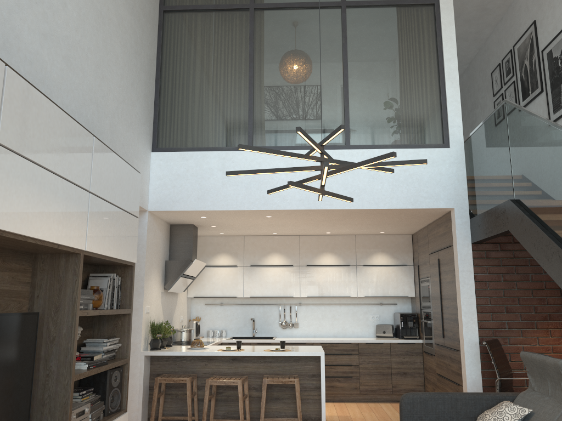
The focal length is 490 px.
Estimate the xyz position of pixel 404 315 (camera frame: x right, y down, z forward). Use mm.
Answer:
(1797, 1533, 7097)

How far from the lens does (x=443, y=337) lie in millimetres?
5894

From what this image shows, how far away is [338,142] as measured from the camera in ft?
18.6

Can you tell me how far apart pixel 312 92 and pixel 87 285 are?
3.36m

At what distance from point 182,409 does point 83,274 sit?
2.29 meters

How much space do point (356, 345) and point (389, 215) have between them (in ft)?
7.12

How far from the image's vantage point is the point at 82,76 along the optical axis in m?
3.90

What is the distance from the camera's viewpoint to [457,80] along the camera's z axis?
225 inches

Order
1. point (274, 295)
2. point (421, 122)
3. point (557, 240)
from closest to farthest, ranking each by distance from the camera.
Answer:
point (557, 240) < point (421, 122) < point (274, 295)

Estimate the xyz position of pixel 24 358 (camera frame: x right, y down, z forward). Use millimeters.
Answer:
(-1466, 848, 2781)

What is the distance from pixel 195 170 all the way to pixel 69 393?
311cm

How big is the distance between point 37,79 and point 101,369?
6.65ft

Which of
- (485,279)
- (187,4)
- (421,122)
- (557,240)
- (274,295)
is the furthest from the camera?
(274,295)

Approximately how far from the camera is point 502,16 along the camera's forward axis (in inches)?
288

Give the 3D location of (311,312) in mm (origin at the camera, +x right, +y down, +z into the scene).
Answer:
(476, 1601, 7612)

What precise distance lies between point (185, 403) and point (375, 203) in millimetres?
3057

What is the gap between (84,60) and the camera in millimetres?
3942

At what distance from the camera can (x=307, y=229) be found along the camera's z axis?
6.94m

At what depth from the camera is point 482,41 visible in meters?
8.03

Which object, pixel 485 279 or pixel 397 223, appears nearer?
pixel 485 279

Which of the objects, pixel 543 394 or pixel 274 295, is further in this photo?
pixel 274 295

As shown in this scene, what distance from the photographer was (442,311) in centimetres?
592

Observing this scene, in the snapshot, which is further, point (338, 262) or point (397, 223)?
point (338, 262)
